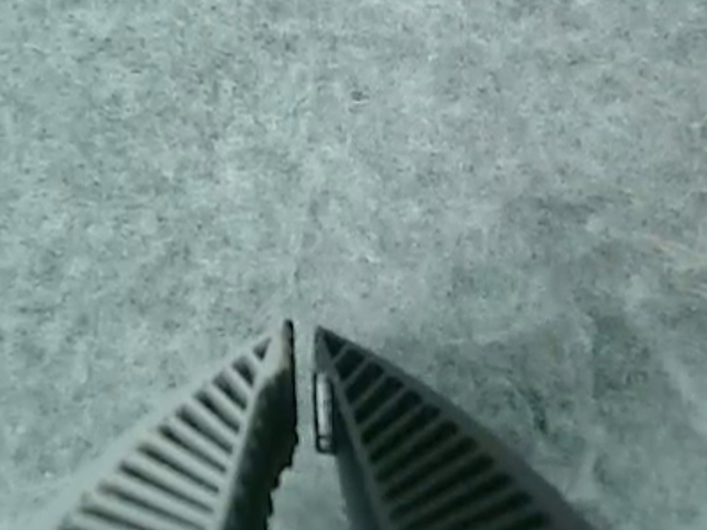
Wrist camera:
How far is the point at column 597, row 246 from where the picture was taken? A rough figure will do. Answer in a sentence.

Looking through the camera, the point at column 597, row 246 is about 7 in away.

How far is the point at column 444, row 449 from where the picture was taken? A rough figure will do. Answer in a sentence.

Looking through the camera, the point at column 444, row 449 is about 4 in away.

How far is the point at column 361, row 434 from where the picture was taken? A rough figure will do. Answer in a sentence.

Looking through the camera, the point at column 361, row 434 is about 4 in away.

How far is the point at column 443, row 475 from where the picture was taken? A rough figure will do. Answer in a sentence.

Looking through the camera, the point at column 443, row 475 is about 4 in away.

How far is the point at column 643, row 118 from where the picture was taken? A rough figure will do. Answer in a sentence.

Looking through the camera, the point at column 643, row 118 is about 8 in away.

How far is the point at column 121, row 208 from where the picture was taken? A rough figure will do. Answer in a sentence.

Looking through the camera, the point at column 121, row 208 is about 7 in away.

